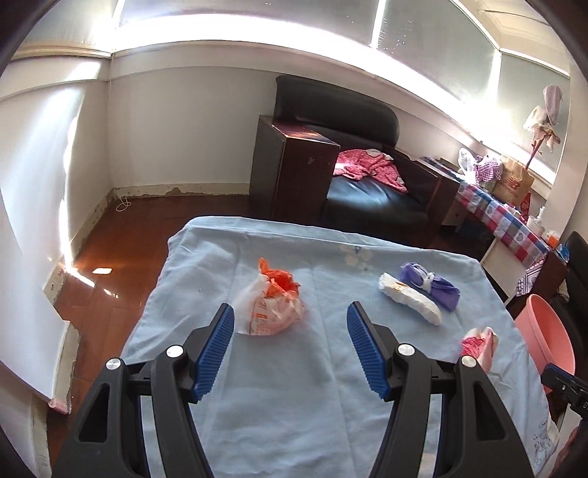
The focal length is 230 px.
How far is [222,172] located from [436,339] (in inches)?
54.58

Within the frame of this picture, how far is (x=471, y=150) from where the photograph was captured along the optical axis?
62.92 inches

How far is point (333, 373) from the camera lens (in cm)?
16.8

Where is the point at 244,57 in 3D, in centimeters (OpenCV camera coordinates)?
(-24.9, -100.2, 84.3)

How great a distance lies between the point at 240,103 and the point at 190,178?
1.818 ft

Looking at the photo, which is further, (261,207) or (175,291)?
(261,207)

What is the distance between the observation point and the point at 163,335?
152mm

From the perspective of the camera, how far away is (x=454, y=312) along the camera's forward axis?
0.813 feet

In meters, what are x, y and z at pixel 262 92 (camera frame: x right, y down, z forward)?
(-0.163, -0.873, 1.028)

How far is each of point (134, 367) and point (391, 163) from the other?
132.4 cm

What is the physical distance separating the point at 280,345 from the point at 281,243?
12.9 cm

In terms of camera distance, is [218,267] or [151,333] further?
[218,267]

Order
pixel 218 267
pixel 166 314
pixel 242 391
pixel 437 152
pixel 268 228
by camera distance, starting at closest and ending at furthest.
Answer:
pixel 242 391, pixel 166 314, pixel 218 267, pixel 268 228, pixel 437 152

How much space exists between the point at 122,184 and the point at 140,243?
59.3 centimetres

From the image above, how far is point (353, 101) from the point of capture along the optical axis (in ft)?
3.466

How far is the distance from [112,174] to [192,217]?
683mm

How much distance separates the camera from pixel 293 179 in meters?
0.693

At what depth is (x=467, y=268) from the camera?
0.320m

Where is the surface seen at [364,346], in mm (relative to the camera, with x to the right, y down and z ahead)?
(32, 43, 90)

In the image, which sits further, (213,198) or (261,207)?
(213,198)

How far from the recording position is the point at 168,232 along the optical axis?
1010 millimetres

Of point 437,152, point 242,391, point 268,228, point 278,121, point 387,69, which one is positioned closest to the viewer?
point 242,391

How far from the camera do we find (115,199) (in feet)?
3.743
